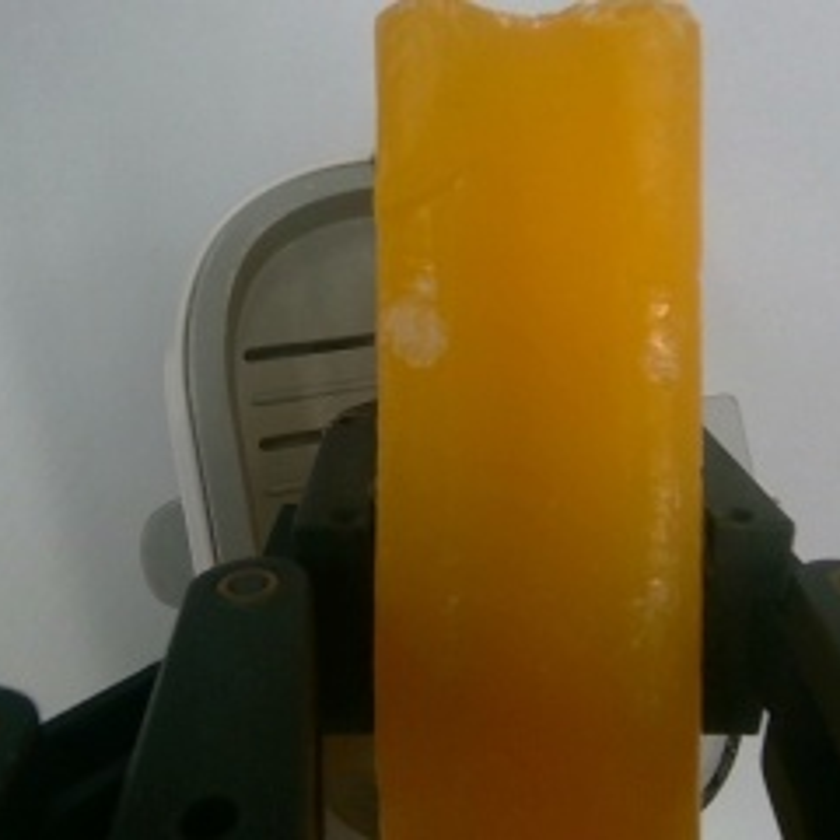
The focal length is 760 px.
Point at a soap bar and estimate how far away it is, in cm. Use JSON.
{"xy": [540, 204], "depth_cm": 7.0}
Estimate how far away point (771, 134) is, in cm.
18.6
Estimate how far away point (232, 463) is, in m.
0.12
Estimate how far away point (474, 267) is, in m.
0.07
